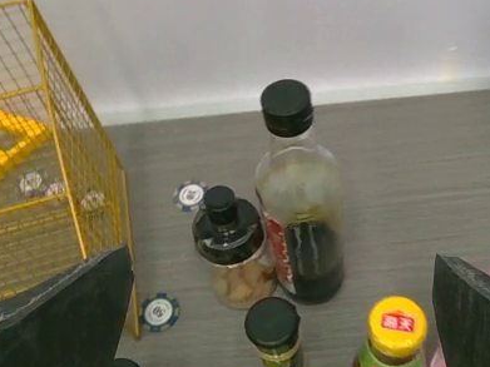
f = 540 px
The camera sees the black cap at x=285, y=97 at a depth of 328 mm.
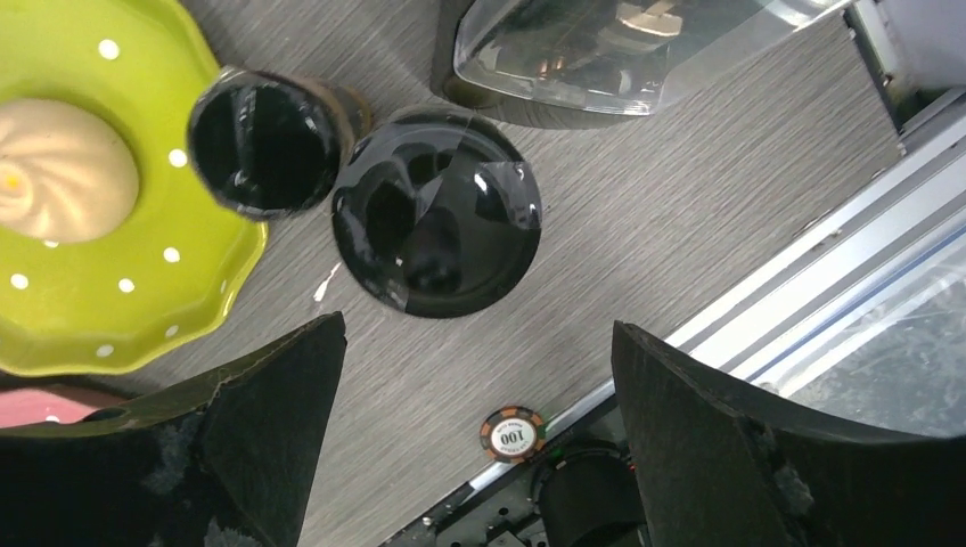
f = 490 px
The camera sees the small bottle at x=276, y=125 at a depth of 133 mm.
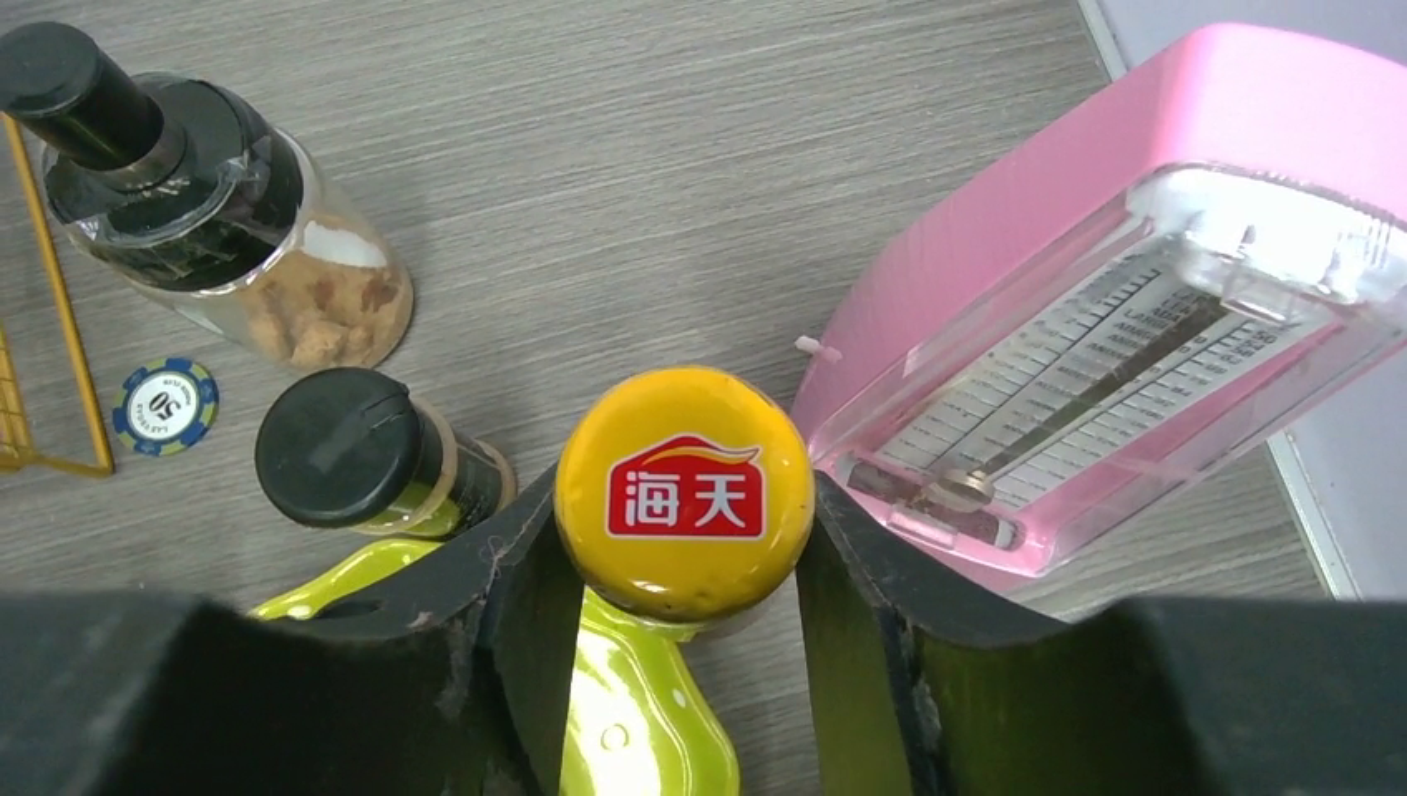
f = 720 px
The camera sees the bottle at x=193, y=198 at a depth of 187 mm.
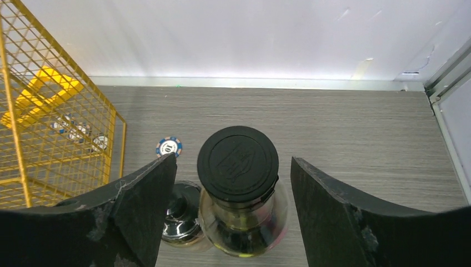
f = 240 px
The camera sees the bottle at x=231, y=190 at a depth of 85 mm.
